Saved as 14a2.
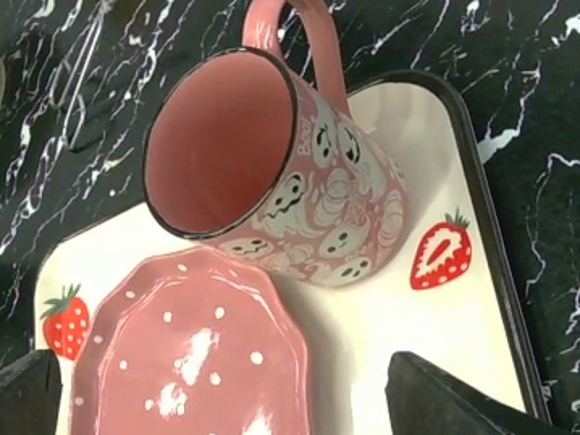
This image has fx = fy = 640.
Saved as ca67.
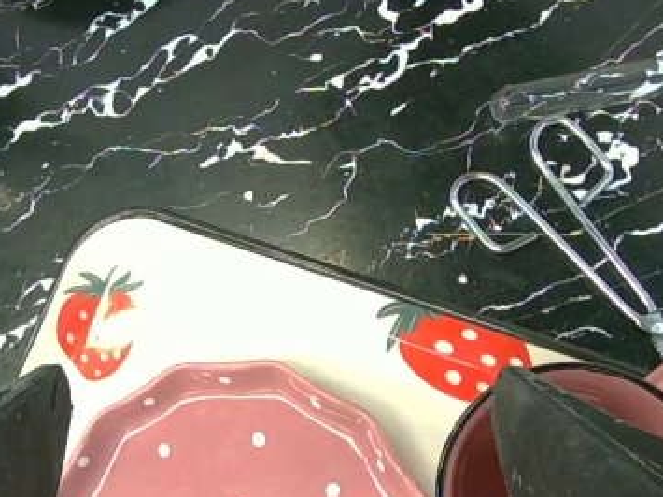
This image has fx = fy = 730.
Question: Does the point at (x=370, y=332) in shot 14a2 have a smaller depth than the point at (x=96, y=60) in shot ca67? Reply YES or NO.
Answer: YES

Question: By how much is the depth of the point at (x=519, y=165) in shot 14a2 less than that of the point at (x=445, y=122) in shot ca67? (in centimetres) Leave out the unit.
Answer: 7.6

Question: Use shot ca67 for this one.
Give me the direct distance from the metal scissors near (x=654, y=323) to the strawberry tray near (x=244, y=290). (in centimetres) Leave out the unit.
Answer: 20.3

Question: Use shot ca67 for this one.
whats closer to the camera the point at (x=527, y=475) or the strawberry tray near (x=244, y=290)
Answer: point at (x=527, y=475)

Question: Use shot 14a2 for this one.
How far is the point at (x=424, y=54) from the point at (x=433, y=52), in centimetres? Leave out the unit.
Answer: 0.6

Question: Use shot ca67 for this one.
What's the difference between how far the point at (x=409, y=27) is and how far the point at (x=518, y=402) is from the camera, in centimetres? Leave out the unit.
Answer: 29.1

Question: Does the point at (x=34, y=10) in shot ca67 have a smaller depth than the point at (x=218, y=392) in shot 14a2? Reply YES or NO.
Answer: NO

